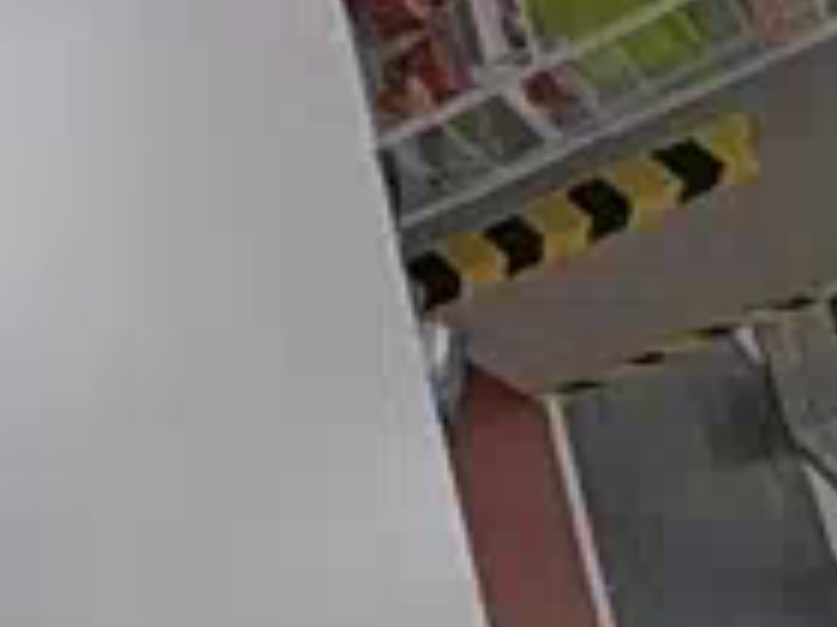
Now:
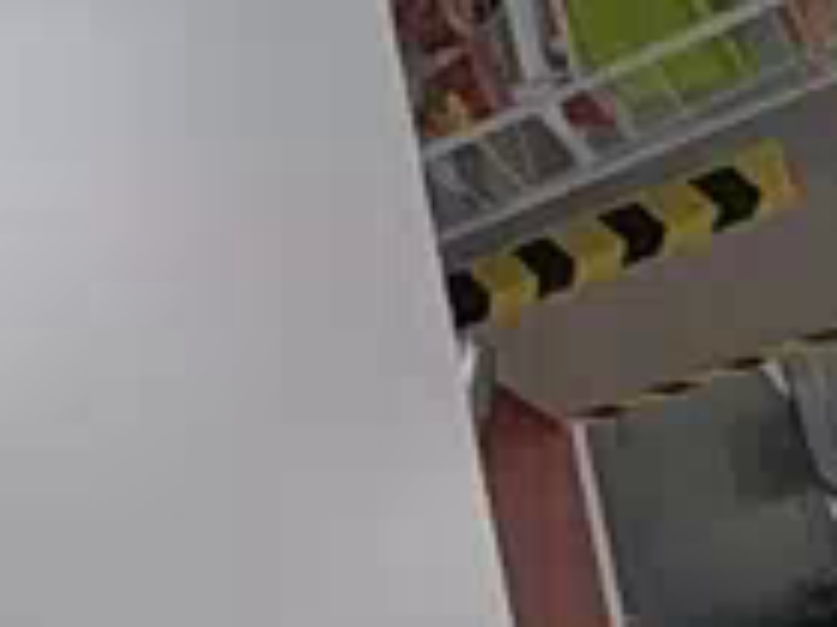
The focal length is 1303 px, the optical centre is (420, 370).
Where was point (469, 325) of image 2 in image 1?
[439, 306]
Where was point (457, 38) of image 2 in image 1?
[416, 22]
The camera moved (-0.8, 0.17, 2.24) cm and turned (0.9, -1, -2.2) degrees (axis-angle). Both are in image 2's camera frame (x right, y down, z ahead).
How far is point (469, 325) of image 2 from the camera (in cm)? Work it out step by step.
Same point in image 1: (439, 306)
Lens distortion: small
With the camera's turn undone = (439, 306) rotated by (-0.9, 1, 2.2) degrees = (464, 328)
Shift in x = 464 - 469 = -5 px, too small to triangulate
Estimated depth ≈ 269.1 cm
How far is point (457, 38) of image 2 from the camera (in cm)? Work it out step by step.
Same point in image 1: (416, 22)
Lens distortion: small
With the camera's turn undone = (416, 22) rotated by (-0.9, 1, 2.2) degrees = (452, 44)
Shift in y = 44 - 38 = 6 px, too small to triangulate
Estimated depth ≈ 198.7 cm
